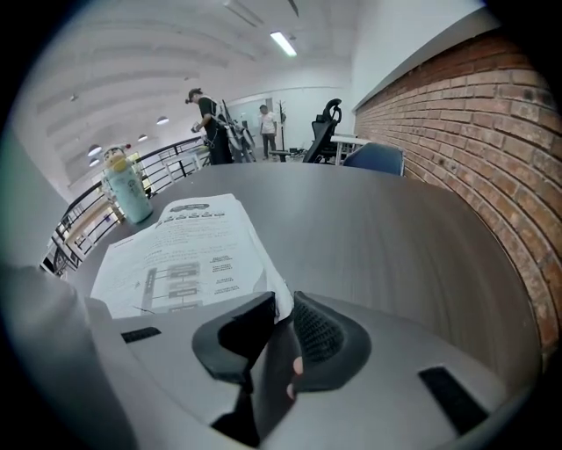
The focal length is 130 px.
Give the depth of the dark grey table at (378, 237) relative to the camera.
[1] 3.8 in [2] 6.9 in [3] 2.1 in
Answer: 2
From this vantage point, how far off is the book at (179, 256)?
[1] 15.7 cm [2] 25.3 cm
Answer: 1
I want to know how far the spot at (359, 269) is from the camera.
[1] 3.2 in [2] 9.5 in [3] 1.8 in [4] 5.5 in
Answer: 4
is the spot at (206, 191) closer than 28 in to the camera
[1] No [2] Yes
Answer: 2
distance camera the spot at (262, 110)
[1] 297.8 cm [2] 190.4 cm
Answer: 1
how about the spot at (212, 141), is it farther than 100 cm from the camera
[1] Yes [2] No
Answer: 1
